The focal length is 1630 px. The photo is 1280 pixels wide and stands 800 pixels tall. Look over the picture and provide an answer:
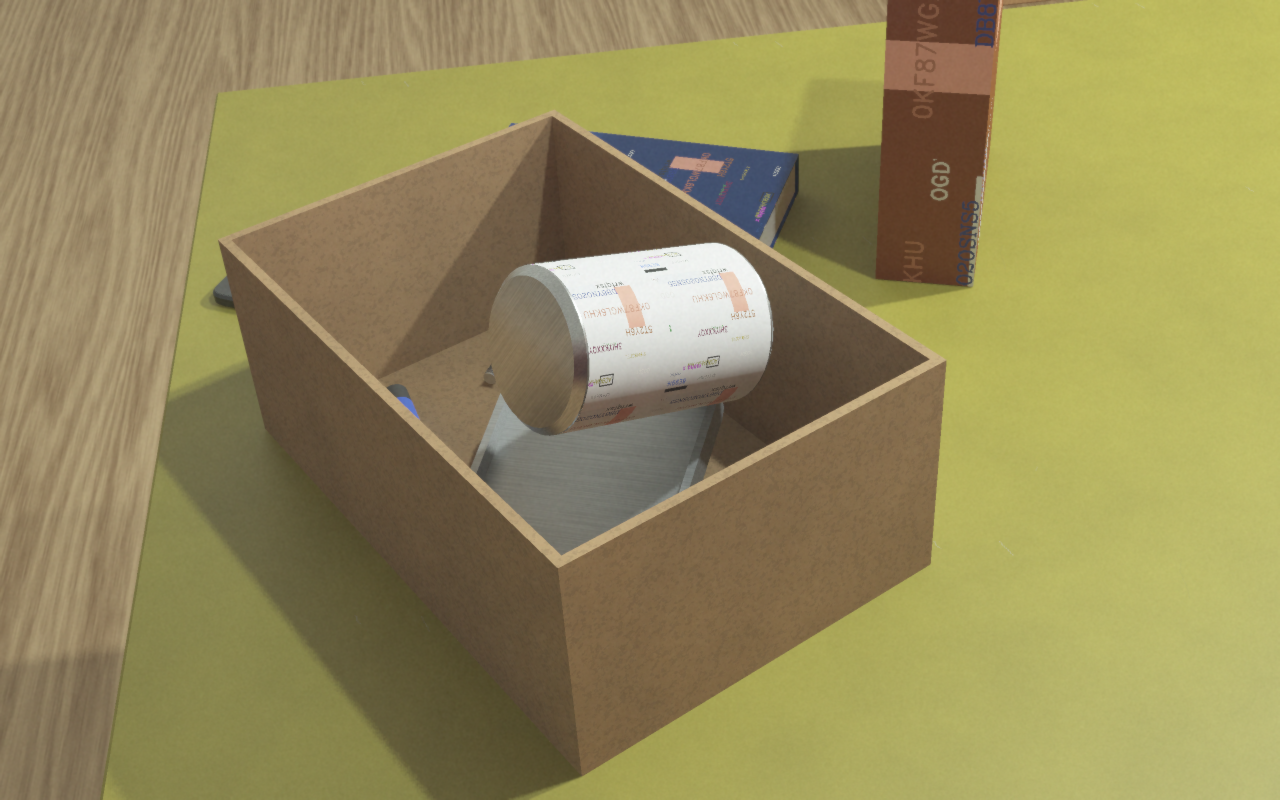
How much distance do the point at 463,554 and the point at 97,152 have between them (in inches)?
85.03

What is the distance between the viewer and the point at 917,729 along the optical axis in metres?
0.69

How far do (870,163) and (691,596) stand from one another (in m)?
0.48

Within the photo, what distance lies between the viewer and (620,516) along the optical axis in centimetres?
76.2

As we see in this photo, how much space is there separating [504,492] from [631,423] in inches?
2.77

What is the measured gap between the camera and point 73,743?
5.424 ft

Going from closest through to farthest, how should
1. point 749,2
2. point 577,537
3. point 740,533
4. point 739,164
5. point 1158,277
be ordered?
point 740,533 < point 577,537 < point 1158,277 < point 739,164 < point 749,2

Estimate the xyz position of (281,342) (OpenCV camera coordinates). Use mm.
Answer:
(-172, -28, 783)

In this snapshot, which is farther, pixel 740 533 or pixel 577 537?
pixel 577 537

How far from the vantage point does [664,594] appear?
65.3cm

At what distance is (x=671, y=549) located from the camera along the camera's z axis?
2.104 feet

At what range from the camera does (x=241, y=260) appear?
0.79m

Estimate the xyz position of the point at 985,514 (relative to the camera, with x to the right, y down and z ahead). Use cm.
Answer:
(16.8, 5.6, 79.2)

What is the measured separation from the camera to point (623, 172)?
2.773 ft

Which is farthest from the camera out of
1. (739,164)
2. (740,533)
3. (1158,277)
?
(739,164)

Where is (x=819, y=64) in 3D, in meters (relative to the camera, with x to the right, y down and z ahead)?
(0.130, -0.242, 1.177)

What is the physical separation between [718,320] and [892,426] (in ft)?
0.29

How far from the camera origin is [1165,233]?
0.98 metres

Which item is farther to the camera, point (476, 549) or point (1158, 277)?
point (1158, 277)

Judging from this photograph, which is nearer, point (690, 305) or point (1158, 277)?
point (690, 305)

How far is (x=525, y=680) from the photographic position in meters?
0.69

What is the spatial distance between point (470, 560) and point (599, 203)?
0.875ft

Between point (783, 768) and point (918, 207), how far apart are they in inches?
14.58
